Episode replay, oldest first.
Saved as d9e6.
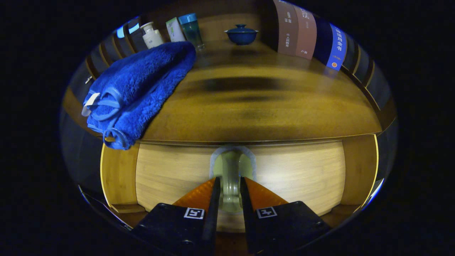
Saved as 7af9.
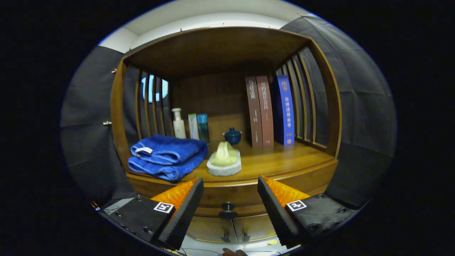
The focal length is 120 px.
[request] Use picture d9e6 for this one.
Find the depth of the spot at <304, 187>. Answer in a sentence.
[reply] The depth of the spot at <304, 187> is 15.8 centimetres.
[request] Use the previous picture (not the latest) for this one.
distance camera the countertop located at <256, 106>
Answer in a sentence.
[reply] The countertop located at <256, 106> sits 9.4 centimetres from the camera.
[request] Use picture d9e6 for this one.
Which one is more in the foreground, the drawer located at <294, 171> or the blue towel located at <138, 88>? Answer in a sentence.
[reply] Weighing the drawer located at <294, 171> against the blue towel located at <138, 88> for camera distance, the nearer is the blue towel.
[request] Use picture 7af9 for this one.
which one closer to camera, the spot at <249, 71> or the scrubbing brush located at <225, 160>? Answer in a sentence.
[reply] The nearer to the camera, of the spot at <249, 71> and the scrubbing brush located at <225, 160>, is the scrubbing brush located at <225, 160>.
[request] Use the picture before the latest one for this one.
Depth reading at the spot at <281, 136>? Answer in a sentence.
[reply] From where the picture was taken, the spot at <281, 136> is about 7.9 centimetres away.
